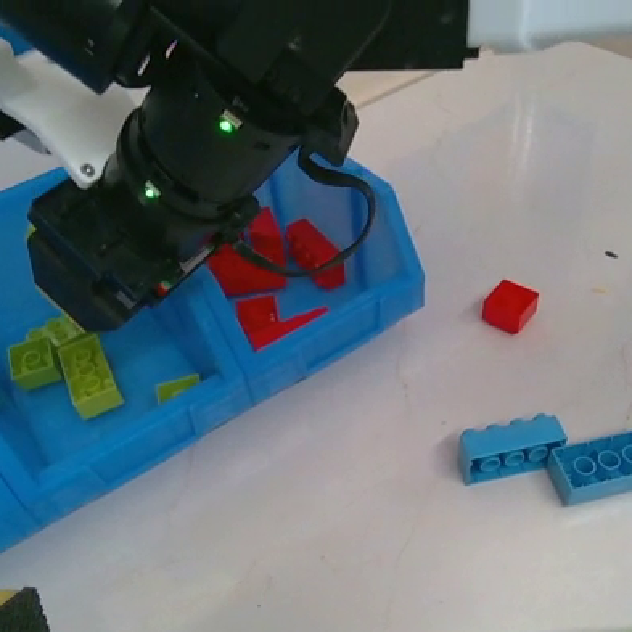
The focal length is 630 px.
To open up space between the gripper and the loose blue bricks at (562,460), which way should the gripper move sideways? left
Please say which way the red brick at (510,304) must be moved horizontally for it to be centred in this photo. left
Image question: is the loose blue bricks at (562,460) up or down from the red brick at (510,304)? down
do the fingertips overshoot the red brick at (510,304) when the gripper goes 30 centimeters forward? nope
